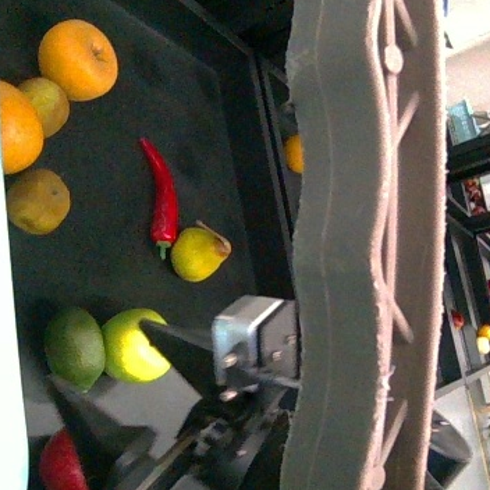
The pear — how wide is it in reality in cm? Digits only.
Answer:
7.6
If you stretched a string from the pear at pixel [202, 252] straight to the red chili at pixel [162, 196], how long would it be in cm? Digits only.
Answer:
9.1
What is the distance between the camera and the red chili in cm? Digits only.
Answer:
72.5
